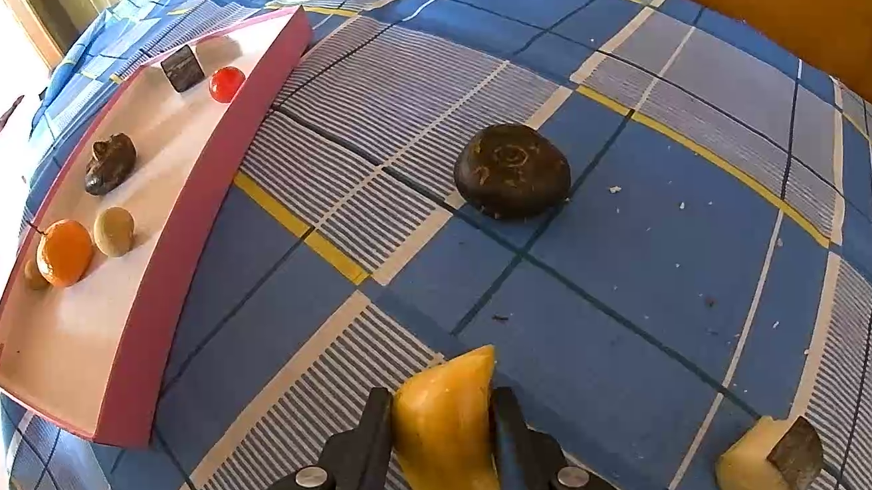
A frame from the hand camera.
Find the true width of the dark round fruit at pixel column 510, row 172. Measure in inches. Use a full sentence.

The width across the dark round fruit at pixel column 510, row 172 works out to 1.6 inches.

I'm trying to tell which is farther from the camera, the yellow fruit wedge at pixel column 440, row 415 or the blue plaid cloth at pixel column 754, row 247. Use a full sentence.

In terms of distance to the camera, between the yellow fruit wedge at pixel column 440, row 415 and the blue plaid cloth at pixel column 754, row 247 the larger belongs to the blue plaid cloth.

